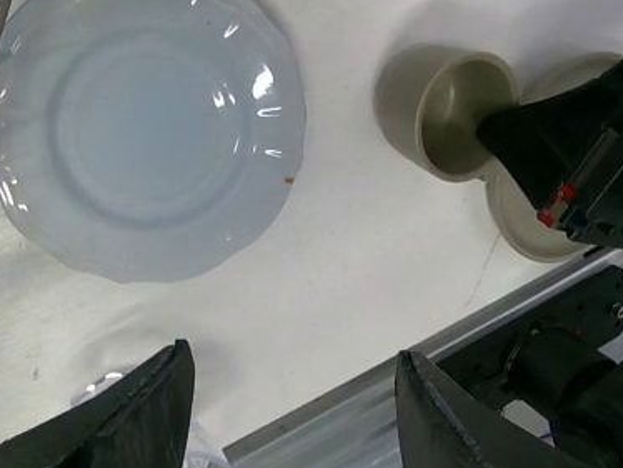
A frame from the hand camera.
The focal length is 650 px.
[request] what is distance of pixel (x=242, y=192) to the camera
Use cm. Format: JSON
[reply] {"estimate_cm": 34.0}
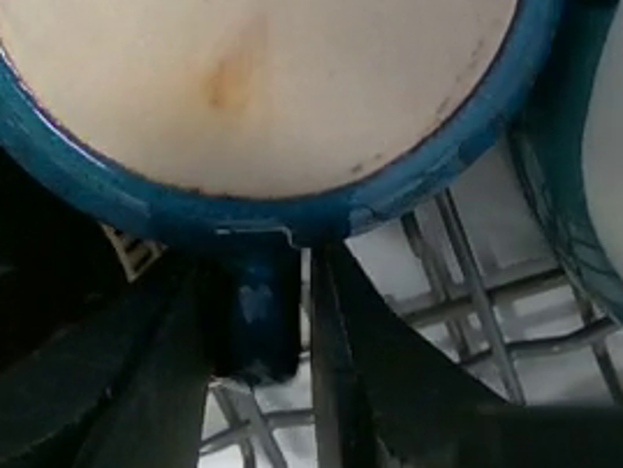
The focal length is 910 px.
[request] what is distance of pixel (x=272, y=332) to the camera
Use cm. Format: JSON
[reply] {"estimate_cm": 12.8}
